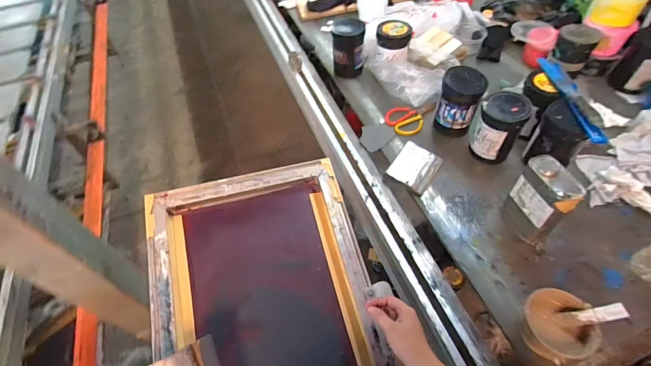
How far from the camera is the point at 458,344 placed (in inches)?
24.62

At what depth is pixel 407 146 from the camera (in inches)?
37.47

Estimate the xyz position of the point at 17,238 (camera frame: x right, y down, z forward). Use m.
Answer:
(-0.536, 0.096, 0.607)

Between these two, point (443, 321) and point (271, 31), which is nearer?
point (443, 321)

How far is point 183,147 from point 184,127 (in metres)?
0.183

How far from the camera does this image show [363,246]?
0.886 metres

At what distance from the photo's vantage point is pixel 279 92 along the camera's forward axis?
2.120m

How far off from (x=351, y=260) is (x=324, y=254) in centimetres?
6.1

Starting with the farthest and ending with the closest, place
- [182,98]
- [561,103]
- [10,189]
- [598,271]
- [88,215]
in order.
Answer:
[182,98] > [88,215] > [561,103] > [598,271] > [10,189]

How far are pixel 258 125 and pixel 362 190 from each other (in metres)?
1.360

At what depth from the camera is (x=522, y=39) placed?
3.688 ft

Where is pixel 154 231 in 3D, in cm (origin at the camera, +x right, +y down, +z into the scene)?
(-33.6, 9.4, 68.2)

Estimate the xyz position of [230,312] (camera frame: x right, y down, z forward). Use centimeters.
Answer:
(-17.3, 23.6, 63.5)

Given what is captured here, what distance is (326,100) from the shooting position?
1.056 m

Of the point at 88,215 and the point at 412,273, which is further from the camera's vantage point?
the point at 88,215

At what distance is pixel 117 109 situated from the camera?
2194mm

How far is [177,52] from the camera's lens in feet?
8.297

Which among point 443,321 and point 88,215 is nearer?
point 443,321

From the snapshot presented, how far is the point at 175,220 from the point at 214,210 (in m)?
0.082

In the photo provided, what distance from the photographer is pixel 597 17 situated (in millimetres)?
961

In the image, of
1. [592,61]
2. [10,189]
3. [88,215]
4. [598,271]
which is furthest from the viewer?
[88,215]

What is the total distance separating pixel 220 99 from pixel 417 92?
152.8 centimetres

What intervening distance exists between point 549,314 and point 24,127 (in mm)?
1408
